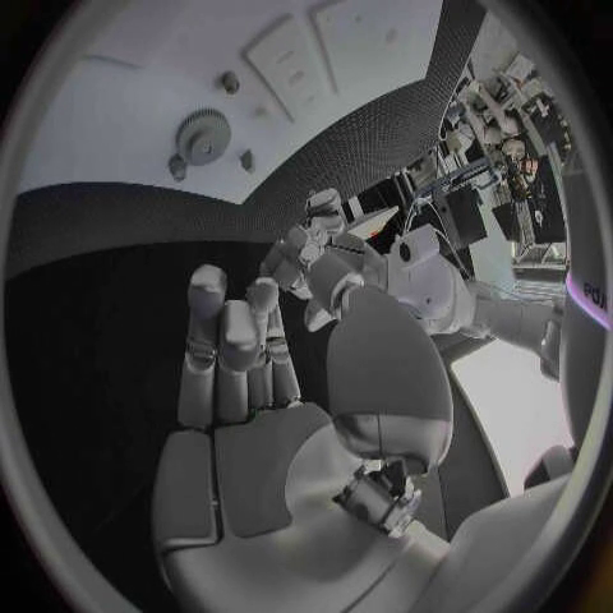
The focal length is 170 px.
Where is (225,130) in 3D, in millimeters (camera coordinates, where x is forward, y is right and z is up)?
(138, -82, 152)

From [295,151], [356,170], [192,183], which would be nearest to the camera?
[192,183]

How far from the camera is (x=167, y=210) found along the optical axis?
0.202 m

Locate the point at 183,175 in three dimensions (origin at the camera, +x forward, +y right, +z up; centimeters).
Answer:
(14.6, -13.4, 11.9)

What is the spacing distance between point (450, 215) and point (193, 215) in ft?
4.332

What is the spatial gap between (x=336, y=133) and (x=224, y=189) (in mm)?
208

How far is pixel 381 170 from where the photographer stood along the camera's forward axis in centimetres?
45.1

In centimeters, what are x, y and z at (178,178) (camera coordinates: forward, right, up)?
(14.4, -14.0, 11.6)

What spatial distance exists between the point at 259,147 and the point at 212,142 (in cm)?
8.5

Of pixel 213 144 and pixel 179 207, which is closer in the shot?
pixel 213 144

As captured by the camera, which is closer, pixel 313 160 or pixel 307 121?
pixel 307 121

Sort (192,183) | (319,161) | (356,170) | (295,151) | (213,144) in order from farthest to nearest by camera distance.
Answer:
(356,170) → (319,161) → (295,151) → (192,183) → (213,144)

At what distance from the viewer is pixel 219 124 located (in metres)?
0.128

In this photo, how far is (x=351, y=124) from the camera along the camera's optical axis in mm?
228

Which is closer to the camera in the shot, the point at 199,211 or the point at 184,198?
the point at 184,198

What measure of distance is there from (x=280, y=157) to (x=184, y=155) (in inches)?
6.26

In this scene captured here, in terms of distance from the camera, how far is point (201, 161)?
0.147m

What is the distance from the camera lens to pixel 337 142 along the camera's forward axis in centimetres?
26.6

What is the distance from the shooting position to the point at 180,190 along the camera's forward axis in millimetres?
189

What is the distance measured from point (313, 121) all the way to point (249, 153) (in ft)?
0.328

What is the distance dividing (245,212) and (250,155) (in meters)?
0.171

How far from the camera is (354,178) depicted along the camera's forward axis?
17.39 inches

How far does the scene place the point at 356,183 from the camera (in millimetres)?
482
